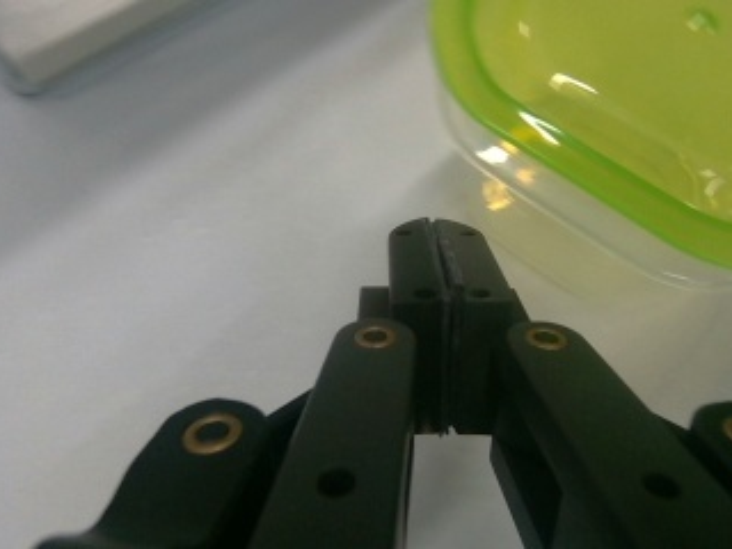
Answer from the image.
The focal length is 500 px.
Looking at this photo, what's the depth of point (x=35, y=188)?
Roughly 15.1 cm
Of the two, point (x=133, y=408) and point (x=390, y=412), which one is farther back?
Point (x=133, y=408)
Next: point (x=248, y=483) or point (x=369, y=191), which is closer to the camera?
Point (x=248, y=483)
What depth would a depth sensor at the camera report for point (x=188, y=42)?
Roughly 17.2 cm
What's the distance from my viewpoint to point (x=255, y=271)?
Roughly 13.8 cm
